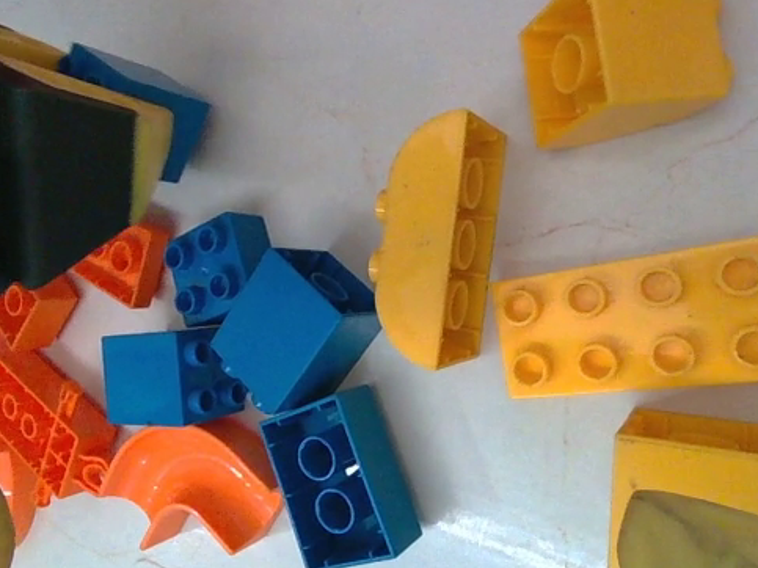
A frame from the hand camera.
(1) In which direction, rightward or leftward from the camera, would a sideways sweep of the hollow-side-up block near <625, 49> bring it into contact with the orange curve?
Solution: leftward
(2) With y measured upward from the image's bottom edge, which of the hollow-side-up block near <625, 49> or the orange curve comes first when sorting by y descending?
Solution: the hollow-side-up block
(3) If the image were mistakenly rotated 180 degrees, which side of centre would the flat eight-stud plate near <641, 316> land on, left or right?
Solution: left
(4) With only the camera's flash as light, would the orange curve receive more flash light than the hollow-side-up block near <625, 49>?
Solution: no
(5) From the camera's spot, on which side of the hollow-side-up block near <625, 49> should I tell someone to look for the orange curve, right or left?
Solution: left
(6) If y counts upward from the bottom of the image, does max(y of the hollow-side-up block near <625, 49>, y of the orange curve) equal the y of the hollow-side-up block near <625, 49>?
Solution: yes
